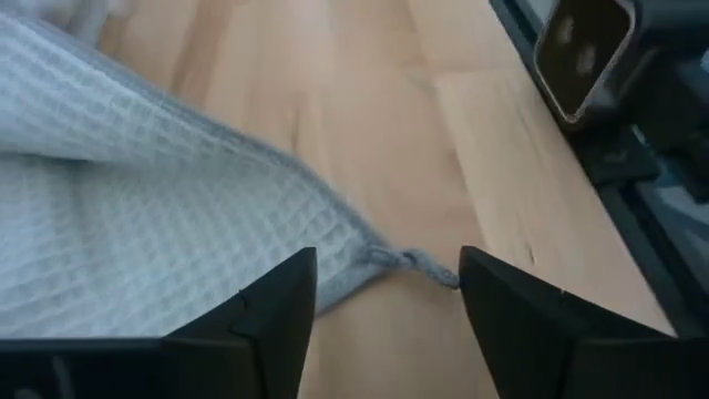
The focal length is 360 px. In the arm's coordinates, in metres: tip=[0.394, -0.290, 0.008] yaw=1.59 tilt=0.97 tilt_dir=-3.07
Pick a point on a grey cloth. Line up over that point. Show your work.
Grey cloth: pixel (158, 208)
Spot straight below the gripper: (390, 279)
Gap right in the image: about -0.093 m
Gap up in the image: about 0.035 m
Image right, in the arm's axes = (cos(yaw), sin(yaw)) = (cos(1.59), sin(1.59)) = (-0.019, 1.000)
Image up, in the arm's axes = (-sin(yaw), cos(yaw)) = (-1.000, -0.019)
Move = gap right * image right + gap up * image up = -0.093 * (-0.019, 1.000) + 0.035 * (-1.000, -0.019) = (-0.033, -0.094) m
Target = tip + move = (0.394, -0.290) + (-0.033, -0.094) = (0.361, -0.384) m
Length of the move = sqrt((-0.033)^2 + (-0.094)^2) = 0.100 m
Lined up before moving (within 0.02 m)? 0.100 >= 0.02, so no
